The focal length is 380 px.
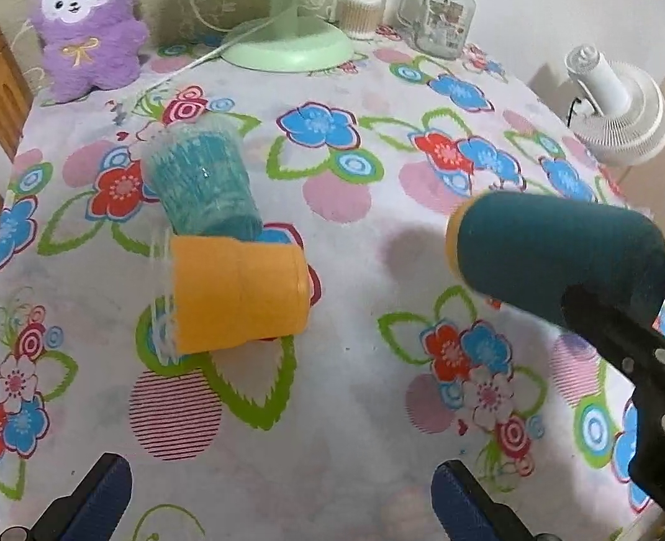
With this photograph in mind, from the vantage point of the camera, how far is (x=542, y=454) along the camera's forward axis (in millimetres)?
211

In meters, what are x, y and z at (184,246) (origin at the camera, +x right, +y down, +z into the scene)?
(-0.074, -0.014, 0.183)

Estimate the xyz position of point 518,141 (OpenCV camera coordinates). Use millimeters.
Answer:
(224, -164, 404)

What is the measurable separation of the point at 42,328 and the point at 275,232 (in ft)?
0.612

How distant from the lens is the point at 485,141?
38.7cm

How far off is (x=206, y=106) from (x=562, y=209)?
1.148 ft

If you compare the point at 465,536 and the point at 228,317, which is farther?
the point at 228,317

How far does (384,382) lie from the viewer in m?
0.225

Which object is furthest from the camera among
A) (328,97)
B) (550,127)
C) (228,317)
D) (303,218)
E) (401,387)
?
(550,127)

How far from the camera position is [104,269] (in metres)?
0.245

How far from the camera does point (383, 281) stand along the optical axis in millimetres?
265

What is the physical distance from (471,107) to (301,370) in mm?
389

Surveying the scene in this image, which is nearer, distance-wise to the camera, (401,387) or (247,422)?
(247,422)

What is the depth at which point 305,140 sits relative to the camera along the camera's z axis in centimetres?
34.2

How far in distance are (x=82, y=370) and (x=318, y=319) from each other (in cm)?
16.0

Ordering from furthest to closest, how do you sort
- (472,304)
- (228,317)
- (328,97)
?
(328,97)
(472,304)
(228,317)

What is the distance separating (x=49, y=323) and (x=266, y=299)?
0.169m

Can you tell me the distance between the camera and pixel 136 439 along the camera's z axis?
185 millimetres

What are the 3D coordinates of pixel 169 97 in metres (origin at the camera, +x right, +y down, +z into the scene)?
(-0.172, -0.204, 0.372)

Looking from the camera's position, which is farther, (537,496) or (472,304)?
(472,304)

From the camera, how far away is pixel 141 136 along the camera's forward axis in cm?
33.2

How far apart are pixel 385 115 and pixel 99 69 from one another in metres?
0.337

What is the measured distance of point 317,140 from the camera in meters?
0.343
